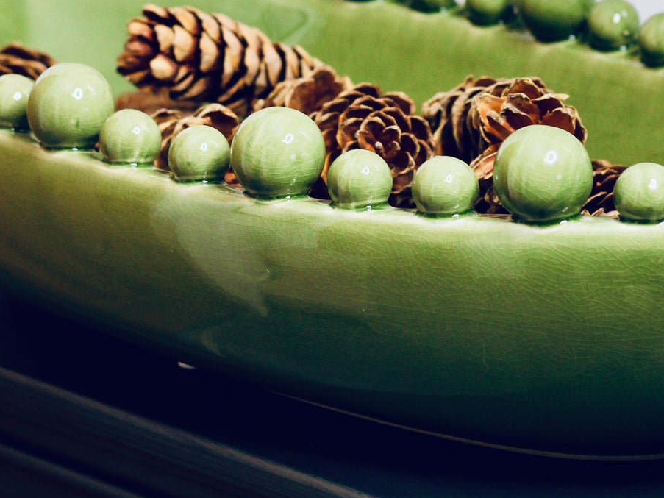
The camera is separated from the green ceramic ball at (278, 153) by 90.2cm.
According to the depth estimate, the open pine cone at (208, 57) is 108.1cm from the camera.
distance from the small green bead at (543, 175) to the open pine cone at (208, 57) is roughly 25.1cm
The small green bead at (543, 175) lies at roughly 87.2cm from the camera.
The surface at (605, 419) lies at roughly 89.6cm from the camera.
